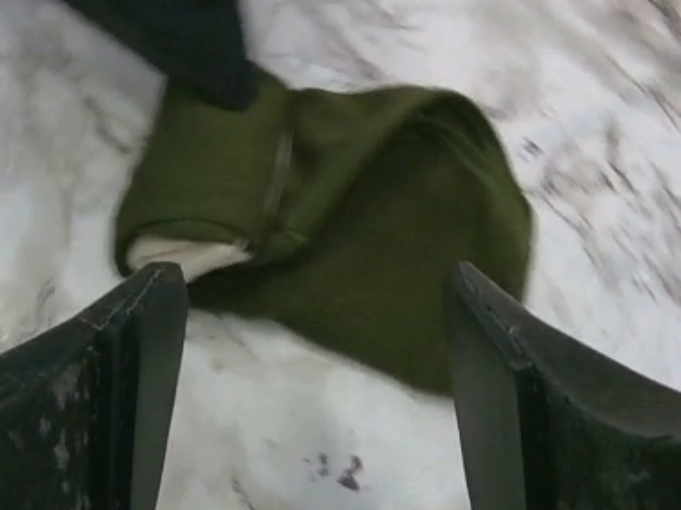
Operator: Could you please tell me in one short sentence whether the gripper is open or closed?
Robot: The gripper is open.
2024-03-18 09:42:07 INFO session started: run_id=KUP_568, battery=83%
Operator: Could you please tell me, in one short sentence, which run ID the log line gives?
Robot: The run ID in the log line is KUP_568.
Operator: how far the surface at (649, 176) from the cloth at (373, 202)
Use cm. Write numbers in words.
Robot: Eleven centimetres
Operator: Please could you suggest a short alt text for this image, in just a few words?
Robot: Rumpled olive-green fabric between gripper fingers
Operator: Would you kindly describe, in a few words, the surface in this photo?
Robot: A white, marble-patterned surface
